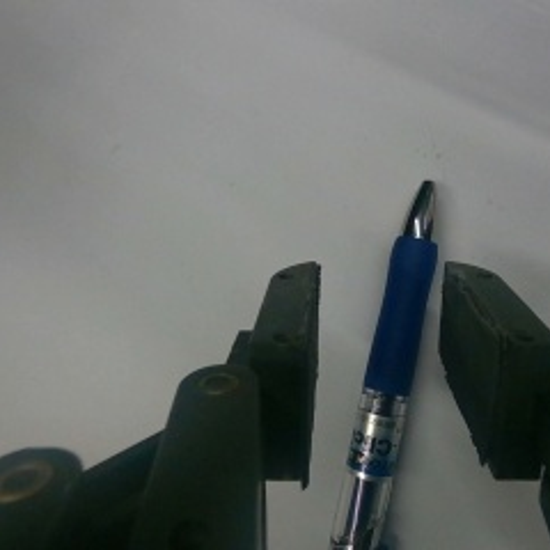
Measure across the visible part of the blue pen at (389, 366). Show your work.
Actual size: about 1.1 cm
Endpoints: (368, 362), (413, 371)
Size in pixels = sqrt((413 - 368)^2 + (371 - 362)^2) = 46 px
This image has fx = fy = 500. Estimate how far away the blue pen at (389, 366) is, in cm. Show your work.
Depth = focal length * actual size / size in pixels = 500 * 1.1 / 46 = 12.0 cm
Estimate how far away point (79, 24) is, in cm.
18.1
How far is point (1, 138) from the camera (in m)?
0.184
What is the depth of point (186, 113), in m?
0.160
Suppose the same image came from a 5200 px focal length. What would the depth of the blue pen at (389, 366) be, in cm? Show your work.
Depth = focal length * actual size / size in pixels = 5200 * 1.1 / 46 = 124.3 cm
